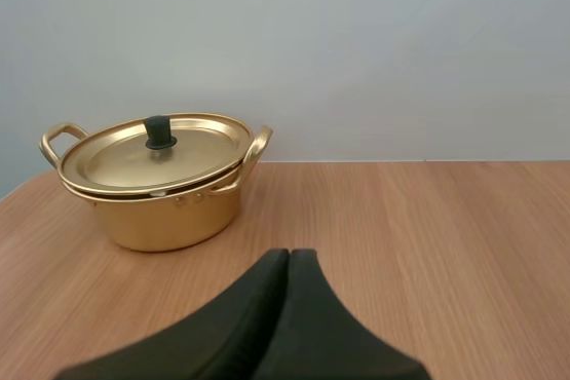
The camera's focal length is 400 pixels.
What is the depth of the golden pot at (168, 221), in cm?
35.0
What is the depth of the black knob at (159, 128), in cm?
36.5
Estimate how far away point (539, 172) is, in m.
0.474
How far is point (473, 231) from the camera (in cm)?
37.5
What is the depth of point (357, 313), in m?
0.290
